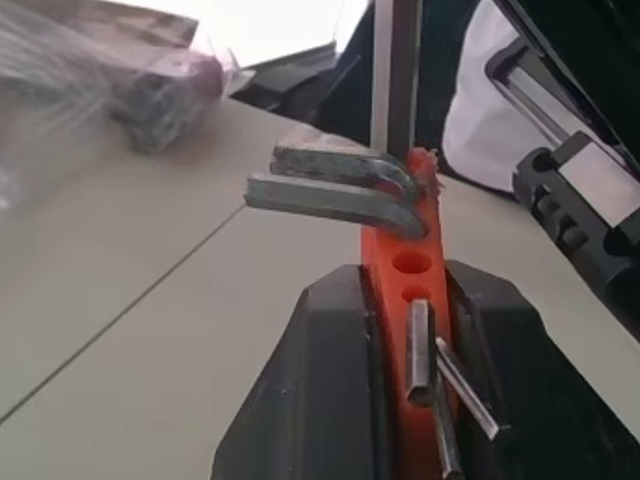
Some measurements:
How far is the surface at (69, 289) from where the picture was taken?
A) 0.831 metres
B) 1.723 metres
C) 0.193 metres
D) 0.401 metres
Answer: D) 0.401 metres
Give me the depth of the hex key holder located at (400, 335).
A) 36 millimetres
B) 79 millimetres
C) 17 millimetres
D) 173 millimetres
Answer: B) 79 millimetres
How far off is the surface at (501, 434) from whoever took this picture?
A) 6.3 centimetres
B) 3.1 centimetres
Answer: A) 6.3 centimetres
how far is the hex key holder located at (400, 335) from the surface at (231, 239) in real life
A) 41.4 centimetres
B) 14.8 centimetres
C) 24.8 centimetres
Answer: A) 41.4 centimetres
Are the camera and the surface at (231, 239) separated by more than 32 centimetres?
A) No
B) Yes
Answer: B) Yes
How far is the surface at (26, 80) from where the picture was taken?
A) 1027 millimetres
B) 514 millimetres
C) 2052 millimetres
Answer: B) 514 millimetres
